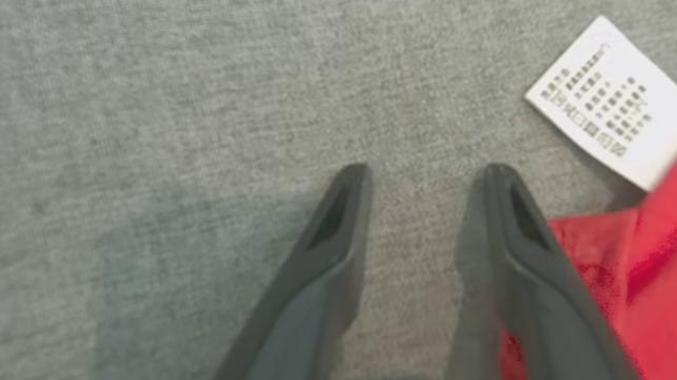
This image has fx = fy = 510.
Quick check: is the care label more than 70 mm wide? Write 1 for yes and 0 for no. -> 0
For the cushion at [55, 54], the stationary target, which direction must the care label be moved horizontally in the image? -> left
